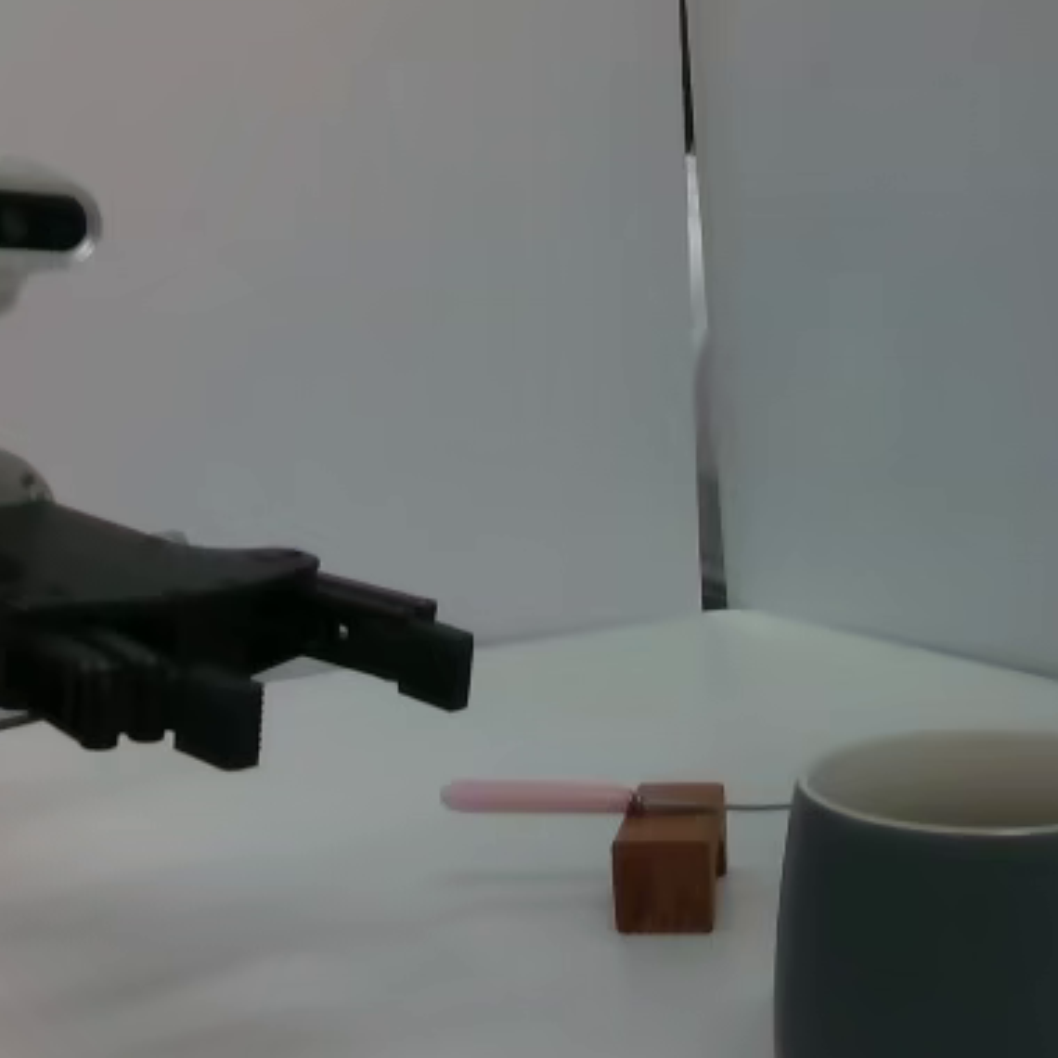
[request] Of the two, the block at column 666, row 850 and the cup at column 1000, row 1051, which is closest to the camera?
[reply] the cup
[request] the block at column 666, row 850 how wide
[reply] 35 mm
